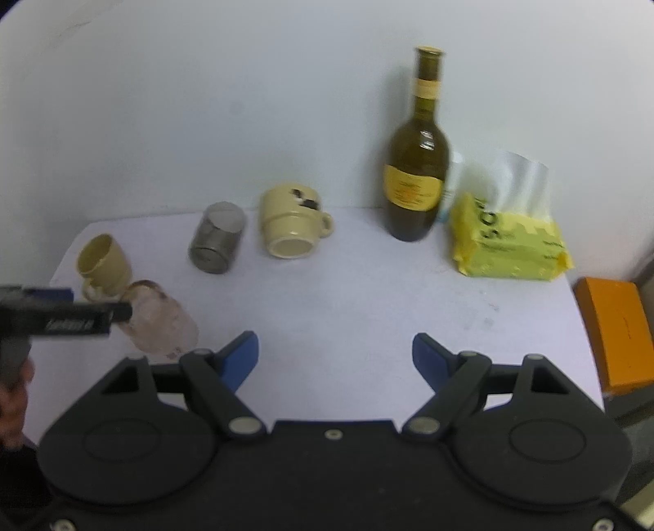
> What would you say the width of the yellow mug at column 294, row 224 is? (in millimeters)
90 mm.
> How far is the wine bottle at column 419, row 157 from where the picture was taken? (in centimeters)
34.3 cm.
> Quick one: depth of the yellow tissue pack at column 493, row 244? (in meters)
0.353 m.
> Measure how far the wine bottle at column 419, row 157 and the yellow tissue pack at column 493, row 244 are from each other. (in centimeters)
14.6 cm.
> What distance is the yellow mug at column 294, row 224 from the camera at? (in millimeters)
386 mm.
